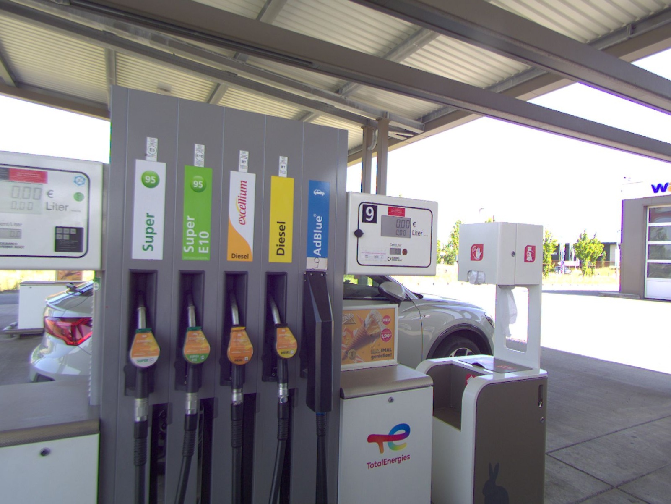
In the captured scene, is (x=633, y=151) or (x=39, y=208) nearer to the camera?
(x=39, y=208)

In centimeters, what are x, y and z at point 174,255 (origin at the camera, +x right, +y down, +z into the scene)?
(-59, 1, 150)

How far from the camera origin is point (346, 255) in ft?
6.09

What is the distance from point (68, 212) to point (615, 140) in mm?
4244

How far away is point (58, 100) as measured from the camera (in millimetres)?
1354

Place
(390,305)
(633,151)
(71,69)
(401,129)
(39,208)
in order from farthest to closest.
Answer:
1. (633,151)
2. (390,305)
3. (401,129)
4. (71,69)
5. (39,208)

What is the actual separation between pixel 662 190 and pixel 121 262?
1967 cm

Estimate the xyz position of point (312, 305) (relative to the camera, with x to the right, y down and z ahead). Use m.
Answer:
(-0.19, 0.42, 3.35)

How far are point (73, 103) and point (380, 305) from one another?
9.22 ft

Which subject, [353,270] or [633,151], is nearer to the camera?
[353,270]

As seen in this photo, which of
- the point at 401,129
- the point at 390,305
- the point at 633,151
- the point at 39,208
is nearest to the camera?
the point at 39,208

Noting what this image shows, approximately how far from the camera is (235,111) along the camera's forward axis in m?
1.44

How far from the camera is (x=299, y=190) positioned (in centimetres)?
155

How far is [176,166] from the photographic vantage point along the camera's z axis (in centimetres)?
155

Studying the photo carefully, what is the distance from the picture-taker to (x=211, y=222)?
4.85 ft

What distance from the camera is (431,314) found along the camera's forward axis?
385 centimetres

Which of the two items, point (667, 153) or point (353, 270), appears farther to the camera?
point (667, 153)

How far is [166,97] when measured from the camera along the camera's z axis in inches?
58.1

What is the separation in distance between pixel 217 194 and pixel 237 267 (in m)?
0.29

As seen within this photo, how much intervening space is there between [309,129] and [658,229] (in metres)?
22.4

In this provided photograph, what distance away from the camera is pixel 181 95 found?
1.52 m

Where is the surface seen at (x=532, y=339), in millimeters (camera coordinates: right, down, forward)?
(3601, 1544, 7662)

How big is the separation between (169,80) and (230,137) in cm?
30
